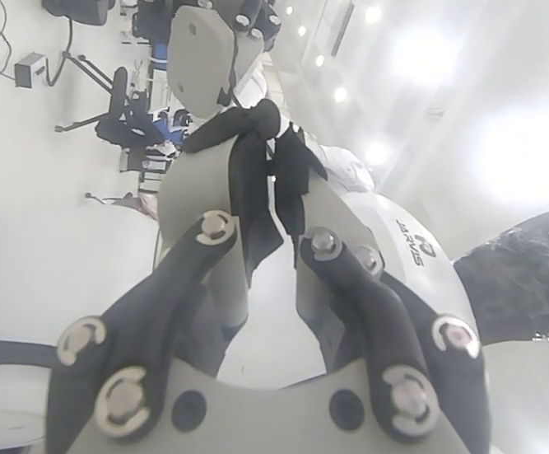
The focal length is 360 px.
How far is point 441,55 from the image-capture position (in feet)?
15.271

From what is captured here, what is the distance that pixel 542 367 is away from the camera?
157.04 inches

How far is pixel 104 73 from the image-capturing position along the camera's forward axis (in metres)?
3.268

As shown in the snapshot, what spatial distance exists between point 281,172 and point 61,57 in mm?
3113

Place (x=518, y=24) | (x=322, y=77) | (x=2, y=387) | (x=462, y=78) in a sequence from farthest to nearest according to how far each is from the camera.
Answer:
(x=322, y=77) > (x=462, y=78) > (x=518, y=24) > (x=2, y=387)

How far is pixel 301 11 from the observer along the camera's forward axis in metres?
6.548

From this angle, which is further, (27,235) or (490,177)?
(490,177)

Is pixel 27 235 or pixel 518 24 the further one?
pixel 518 24

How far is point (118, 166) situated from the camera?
447.4 centimetres

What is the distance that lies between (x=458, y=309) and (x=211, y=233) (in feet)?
1.521

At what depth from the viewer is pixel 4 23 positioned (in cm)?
169.1

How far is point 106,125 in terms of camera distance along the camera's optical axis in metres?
3.043

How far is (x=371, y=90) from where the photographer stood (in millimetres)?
5715

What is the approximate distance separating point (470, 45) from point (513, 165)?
1619 millimetres

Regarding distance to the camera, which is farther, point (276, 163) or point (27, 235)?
point (27, 235)

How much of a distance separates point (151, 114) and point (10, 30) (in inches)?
71.31

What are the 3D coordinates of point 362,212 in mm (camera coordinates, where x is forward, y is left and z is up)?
(512, -122, 26)

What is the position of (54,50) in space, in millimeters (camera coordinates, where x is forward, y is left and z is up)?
(2346, 1527, 1232)

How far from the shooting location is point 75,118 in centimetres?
314.6

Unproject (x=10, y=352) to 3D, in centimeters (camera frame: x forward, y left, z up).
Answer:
(40.7, 26.5, -11.7)

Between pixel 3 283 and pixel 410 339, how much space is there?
17.30 inches

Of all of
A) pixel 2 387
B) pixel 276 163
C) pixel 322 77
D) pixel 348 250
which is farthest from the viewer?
pixel 322 77

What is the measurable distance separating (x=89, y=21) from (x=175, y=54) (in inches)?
96.09
